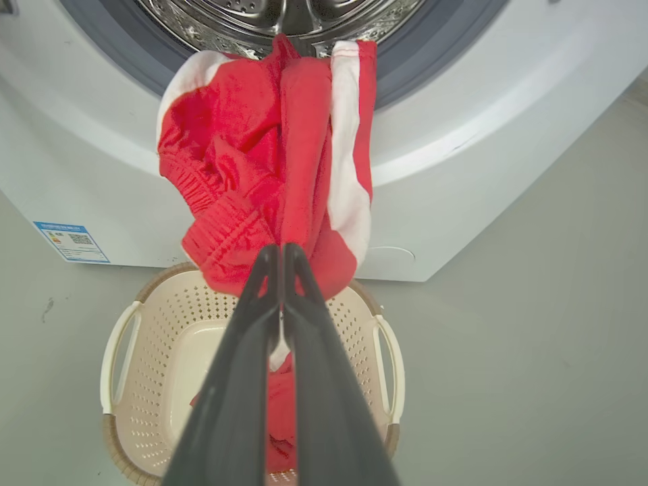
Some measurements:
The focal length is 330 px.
Q1. For my depth test, please say which of the surface at <520, 25> and the surface at <414, 208> is the farther object.
[A] the surface at <414, 208>
[B] the surface at <520, 25>
A1. [A]

Q2. In three-dimensional space, how far apart are the surface at <166, 422> and the surface at <138, 403>?
[A] 3cm
[B] 5cm
[C] 8cm
A2. [C]

Q3. Please report the distance between the lens and the surface at <444, 46>.
[A] 27cm
[B] 49cm
A3. [A]

